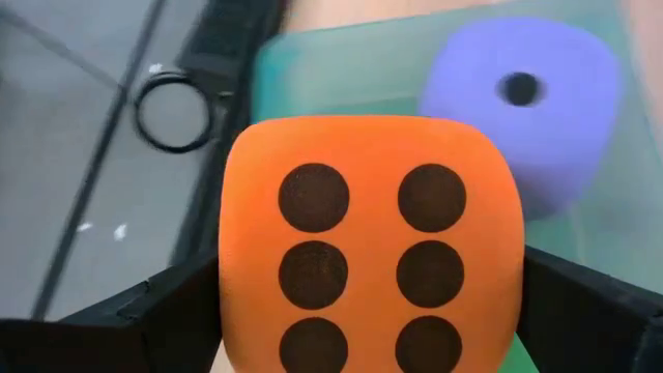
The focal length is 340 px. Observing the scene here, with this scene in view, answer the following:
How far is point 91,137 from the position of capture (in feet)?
4.472

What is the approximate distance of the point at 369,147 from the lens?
7.7cm

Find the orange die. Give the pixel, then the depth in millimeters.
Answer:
(368, 238), 77 millimeters

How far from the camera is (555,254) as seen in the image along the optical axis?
190 millimetres

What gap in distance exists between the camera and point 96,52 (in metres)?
1.488

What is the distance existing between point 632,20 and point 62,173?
5.630 ft

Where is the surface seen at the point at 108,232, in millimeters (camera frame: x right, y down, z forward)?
(-832, 157, 1224)

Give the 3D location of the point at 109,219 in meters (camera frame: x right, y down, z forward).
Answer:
(-0.838, 0.109, 1.238)

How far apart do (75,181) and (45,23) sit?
91.3 centimetres

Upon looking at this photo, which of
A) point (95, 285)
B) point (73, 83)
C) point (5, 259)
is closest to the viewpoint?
point (95, 285)

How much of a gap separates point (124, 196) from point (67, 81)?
686mm

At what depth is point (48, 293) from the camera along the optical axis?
3.958 feet

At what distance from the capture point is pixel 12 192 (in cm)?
136.9

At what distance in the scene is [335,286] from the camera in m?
0.076

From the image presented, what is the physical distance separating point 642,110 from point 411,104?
13.6 centimetres

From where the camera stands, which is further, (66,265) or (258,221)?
(66,265)

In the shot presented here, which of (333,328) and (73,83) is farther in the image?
(73,83)

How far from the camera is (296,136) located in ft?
0.253
